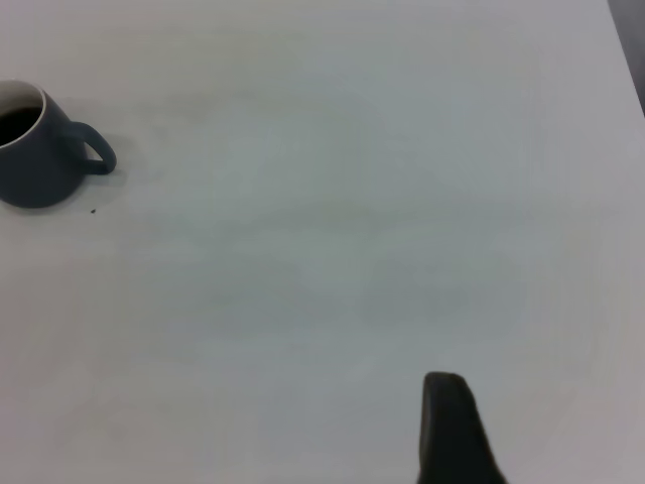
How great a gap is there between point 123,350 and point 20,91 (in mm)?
248

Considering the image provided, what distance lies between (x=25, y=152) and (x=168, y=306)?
0.570ft

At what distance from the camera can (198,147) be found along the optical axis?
613mm

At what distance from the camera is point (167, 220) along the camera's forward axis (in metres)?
0.571

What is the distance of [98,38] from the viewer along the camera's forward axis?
699 mm

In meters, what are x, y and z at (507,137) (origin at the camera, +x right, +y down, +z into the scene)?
(0.187, -0.108, 0.606)

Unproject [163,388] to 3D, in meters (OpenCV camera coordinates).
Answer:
(-0.121, 0.112, 0.488)

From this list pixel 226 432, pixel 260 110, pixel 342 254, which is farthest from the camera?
pixel 260 110

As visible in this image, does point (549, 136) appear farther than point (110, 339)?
Yes

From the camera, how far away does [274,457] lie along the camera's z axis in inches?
18.04

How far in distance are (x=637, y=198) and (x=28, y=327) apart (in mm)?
548

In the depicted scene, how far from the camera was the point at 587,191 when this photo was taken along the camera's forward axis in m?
0.571

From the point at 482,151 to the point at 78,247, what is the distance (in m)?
0.390

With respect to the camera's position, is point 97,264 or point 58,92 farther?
point 58,92

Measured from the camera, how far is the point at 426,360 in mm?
493

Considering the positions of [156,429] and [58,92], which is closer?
[156,429]

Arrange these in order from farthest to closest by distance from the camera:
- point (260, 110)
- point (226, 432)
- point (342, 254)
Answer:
point (260, 110)
point (342, 254)
point (226, 432)

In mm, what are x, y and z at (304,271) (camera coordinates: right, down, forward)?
(-11, 22, 538)

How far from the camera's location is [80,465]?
460mm

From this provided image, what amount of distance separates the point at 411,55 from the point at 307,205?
222 millimetres

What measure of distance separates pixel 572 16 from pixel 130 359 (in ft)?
1.936

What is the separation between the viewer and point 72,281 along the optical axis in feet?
1.775

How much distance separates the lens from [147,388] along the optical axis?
48.9 centimetres
